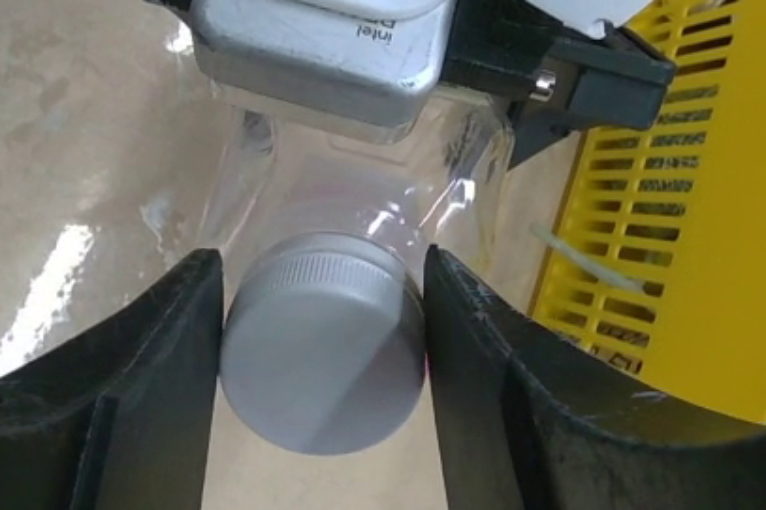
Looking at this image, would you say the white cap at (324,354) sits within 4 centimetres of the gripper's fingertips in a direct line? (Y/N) Y.
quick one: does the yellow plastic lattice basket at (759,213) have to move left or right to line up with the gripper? left
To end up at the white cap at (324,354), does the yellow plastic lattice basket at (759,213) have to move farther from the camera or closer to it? closer
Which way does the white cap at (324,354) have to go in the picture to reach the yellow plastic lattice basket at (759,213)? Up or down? up
